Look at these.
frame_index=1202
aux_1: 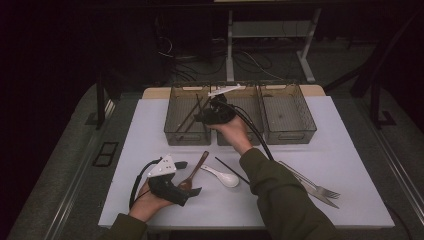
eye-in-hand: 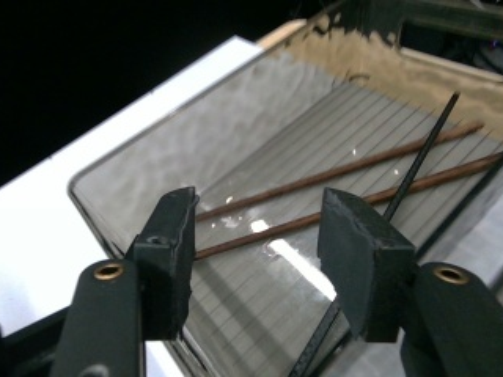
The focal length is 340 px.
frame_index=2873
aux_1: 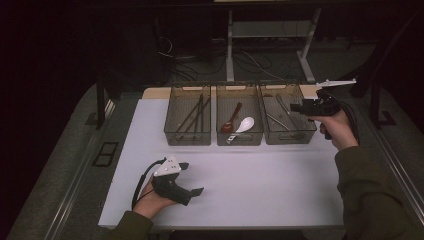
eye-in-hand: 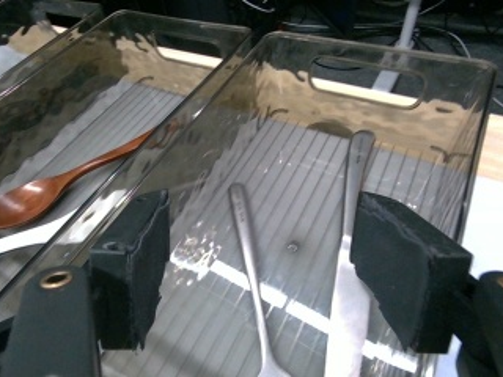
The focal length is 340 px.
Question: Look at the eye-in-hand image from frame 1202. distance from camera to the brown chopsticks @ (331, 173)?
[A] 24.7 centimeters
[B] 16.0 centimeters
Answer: [A]

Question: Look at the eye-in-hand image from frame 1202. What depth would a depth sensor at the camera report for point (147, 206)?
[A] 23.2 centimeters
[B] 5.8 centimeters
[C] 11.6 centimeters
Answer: [A]

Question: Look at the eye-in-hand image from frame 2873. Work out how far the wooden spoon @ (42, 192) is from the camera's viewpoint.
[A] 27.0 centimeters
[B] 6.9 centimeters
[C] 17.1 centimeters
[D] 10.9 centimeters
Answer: [A]

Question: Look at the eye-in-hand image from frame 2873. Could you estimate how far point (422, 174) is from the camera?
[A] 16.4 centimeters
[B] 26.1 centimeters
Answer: [B]

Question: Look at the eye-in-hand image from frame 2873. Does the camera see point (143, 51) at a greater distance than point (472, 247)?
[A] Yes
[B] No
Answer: [A]

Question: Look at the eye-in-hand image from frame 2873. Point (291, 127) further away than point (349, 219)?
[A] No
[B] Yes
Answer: [B]

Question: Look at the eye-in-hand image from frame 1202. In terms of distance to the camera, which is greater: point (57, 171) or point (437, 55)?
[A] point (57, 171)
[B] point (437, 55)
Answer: [A]

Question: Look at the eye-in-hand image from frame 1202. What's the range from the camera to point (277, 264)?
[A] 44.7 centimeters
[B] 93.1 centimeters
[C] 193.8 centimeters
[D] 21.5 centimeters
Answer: [D]

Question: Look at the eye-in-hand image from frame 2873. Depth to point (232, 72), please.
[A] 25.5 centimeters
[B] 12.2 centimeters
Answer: [A]

